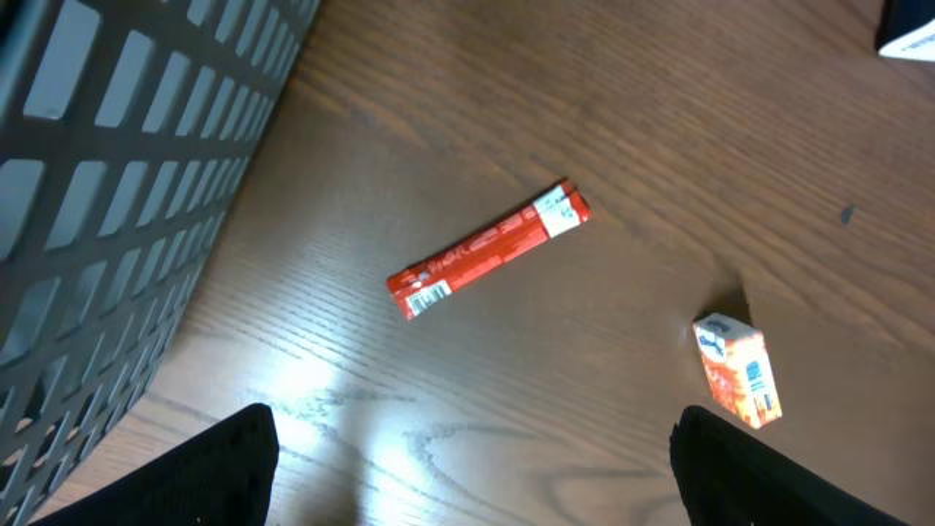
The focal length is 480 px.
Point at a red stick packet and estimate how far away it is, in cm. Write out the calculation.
Position in the image: (557, 211)
Edge pixels: (396, 300), (582, 197)
Size in the image = √((582 - 396)² + (300 - 197)²) = 213 px
Physical size ≈ 15.8 cm
Depth = focal length · physical size / size in the image = 480 · 15.8 / 213 = 35.6 cm
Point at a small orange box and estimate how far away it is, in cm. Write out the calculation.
Position in the image: (732, 344)
Edge pixels: (722, 314), (755, 428)
Size in the image = √((755 - 722)² + (428 - 314)²) = 119 px
Physical size ≈ 8.7 cm
Depth = focal length · physical size / size in the image = 480 · 8.7 / 119 = 35.1 cm
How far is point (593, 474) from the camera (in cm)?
40.6
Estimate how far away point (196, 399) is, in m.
0.357
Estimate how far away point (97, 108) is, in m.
0.117
